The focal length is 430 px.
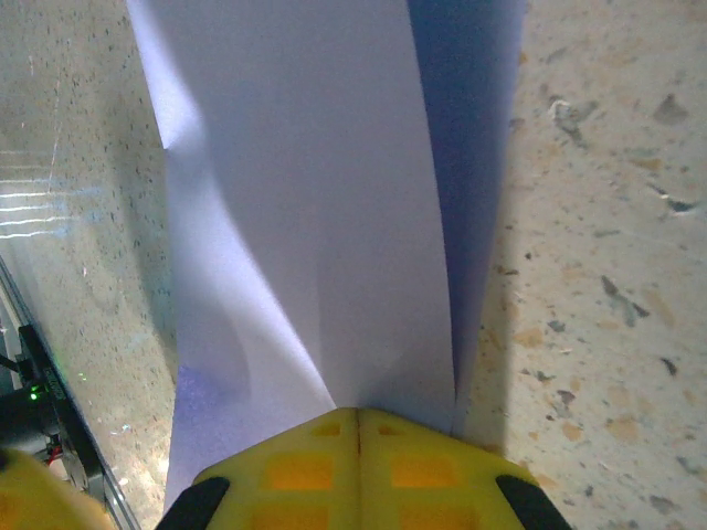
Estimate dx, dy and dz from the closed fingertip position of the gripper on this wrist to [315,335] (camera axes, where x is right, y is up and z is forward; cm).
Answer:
(-1.0, 2.0, 0.2)

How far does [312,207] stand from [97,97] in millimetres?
139

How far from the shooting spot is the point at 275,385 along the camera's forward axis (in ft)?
0.366

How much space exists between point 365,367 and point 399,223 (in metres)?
0.031

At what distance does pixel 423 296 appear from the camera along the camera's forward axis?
0.074 m

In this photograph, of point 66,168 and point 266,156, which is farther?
point 66,168

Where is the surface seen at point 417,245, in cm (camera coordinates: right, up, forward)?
(1.0, 0.4, 7.2)

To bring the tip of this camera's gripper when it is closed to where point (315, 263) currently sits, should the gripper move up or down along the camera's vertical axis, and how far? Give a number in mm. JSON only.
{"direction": "up", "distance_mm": 36}

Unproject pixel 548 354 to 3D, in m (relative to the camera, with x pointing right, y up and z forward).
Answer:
(0.028, -0.012, 0.062)

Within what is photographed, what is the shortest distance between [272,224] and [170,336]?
0.297 feet

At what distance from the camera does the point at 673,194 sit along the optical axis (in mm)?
49

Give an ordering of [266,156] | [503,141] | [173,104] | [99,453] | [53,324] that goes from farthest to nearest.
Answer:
[53,324] > [99,453] > [173,104] > [266,156] > [503,141]

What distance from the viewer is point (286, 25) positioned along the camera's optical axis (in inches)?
3.22

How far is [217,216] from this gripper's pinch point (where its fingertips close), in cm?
6.5

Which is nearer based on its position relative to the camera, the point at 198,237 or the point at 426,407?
the point at 426,407

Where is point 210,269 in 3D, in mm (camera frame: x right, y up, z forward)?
(-41, 0, 123)

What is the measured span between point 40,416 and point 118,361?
0.621ft

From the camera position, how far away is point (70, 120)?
0.203m

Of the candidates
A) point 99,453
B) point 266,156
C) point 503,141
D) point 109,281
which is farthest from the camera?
point 99,453

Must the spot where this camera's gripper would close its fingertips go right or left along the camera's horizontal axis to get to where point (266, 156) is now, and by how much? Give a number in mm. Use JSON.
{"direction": "left", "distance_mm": 21}

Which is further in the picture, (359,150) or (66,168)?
(66,168)

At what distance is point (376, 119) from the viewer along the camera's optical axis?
0.073 m

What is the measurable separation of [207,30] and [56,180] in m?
0.195

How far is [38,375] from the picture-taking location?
0.379m

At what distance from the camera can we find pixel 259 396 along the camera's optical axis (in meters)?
0.119

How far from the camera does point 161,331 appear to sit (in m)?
0.169

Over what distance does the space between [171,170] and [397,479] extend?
10.8cm
